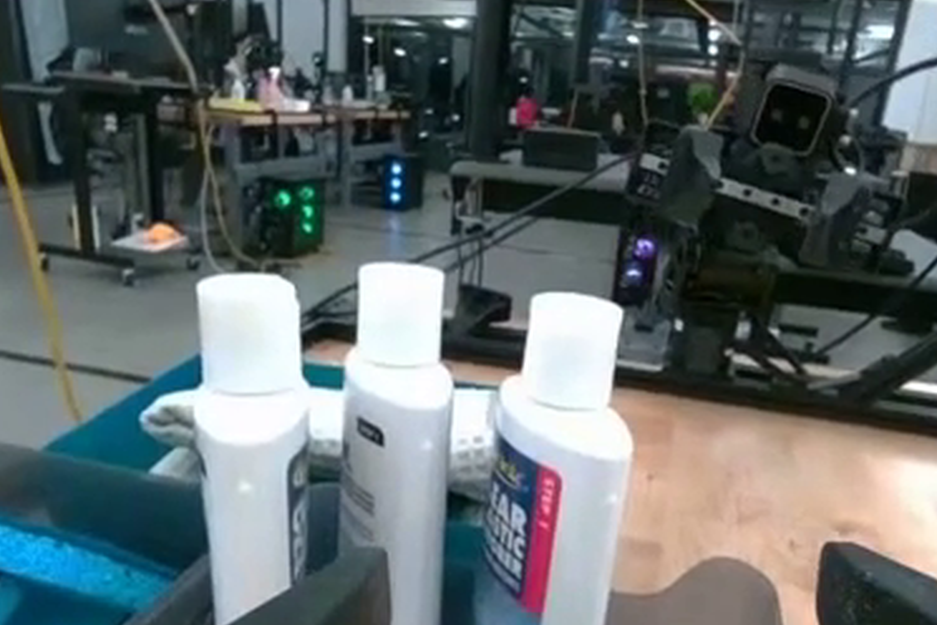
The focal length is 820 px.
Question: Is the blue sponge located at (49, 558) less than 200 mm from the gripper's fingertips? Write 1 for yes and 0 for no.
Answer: 0

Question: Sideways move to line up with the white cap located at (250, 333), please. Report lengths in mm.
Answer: 83 mm to the left, roughly.

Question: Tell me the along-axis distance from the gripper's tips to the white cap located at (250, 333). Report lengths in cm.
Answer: About 11.4 cm.

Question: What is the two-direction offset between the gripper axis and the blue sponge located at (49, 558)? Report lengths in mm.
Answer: You'd move 170 mm to the left and 78 mm down.

